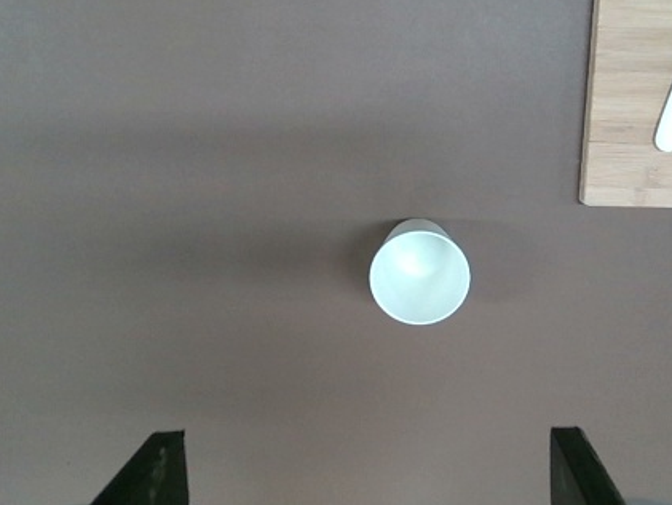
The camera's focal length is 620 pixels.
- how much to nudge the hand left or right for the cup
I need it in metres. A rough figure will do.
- That's 0.02 m to the right.
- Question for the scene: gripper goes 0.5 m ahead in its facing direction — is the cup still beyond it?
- No
